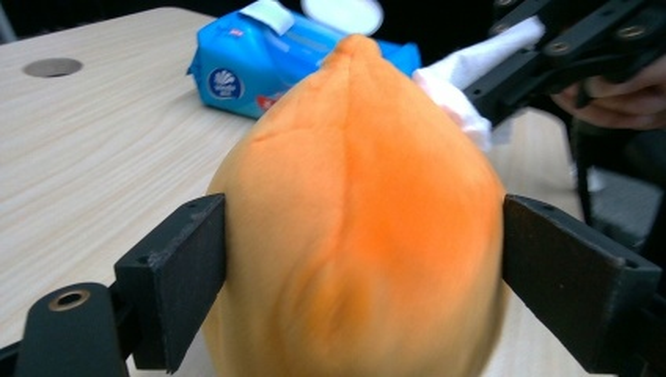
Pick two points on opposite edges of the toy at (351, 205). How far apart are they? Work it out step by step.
Physical span ≈ 7.4 cm
Endpoints: (226, 205), (501, 205)
Apparent span = 501 - 226 = 275 px
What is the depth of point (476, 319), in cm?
8.2
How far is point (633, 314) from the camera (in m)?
0.064
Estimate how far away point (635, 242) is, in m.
1.251
